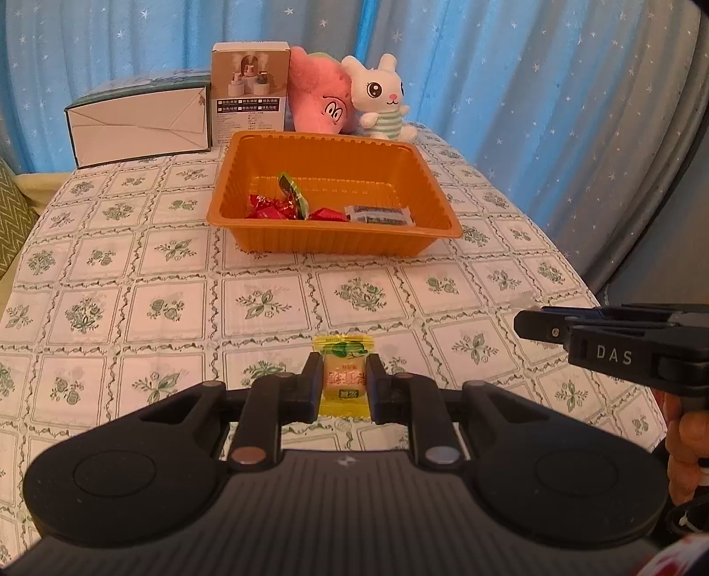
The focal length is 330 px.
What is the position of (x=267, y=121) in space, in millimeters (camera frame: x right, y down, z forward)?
(-141, -286, 538)

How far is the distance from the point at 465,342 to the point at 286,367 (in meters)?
0.183

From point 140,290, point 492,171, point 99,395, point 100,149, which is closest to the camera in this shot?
point 99,395

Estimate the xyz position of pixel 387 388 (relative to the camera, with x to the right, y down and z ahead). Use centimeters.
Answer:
(1.3, 3.4, 10.0)

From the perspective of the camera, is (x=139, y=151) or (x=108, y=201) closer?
(x=108, y=201)

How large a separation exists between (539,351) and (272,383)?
34.6cm

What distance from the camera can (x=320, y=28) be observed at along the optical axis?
0.583m

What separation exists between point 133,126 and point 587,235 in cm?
141.1

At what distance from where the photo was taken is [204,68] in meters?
0.540

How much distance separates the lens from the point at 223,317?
0.304 meters

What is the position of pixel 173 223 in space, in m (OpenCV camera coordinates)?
(-0.223, -0.074, 0.382)

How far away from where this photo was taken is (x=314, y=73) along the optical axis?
51.1 centimetres

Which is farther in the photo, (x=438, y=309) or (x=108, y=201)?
(x=108, y=201)

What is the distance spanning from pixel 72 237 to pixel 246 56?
38.8 cm

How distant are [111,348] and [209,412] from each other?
260 millimetres

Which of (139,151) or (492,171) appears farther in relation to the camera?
(492,171)

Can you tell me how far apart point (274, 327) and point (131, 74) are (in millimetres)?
871

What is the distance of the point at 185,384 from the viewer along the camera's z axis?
0.250 metres

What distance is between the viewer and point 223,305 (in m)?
0.315

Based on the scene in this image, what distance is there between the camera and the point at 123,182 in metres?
0.431

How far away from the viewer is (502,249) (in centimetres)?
45.2

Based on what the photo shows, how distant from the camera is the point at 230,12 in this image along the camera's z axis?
1.885ft

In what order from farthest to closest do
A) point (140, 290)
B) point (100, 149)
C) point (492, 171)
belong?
point (492, 171), point (100, 149), point (140, 290)
